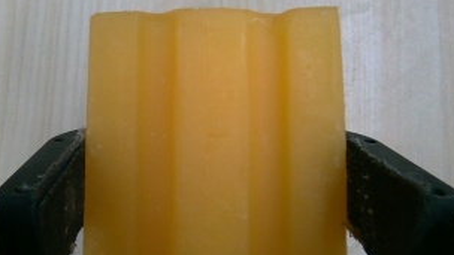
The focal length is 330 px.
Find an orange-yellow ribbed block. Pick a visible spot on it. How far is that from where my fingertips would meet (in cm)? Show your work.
Where the fingertips would meet: at (208, 149), depth ≈ 11.4 cm
Orange-yellow ribbed block: at (214, 218), depth ≈ 7.5 cm
Forward = object depth − fingertip depth = 7.5 − 11.4 = -3.9 cm
Right of the fingertips ≈ -0.2 cm
Down from the fingertips ≈ 1.3 cm
Straight-line distance = √(forward² + right² + down²) = √((-3.9)² + (-0.2)² + 1.3²) = 4.1 cm
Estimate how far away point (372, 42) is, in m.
0.17
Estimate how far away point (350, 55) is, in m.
0.17
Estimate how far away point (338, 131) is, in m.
0.08
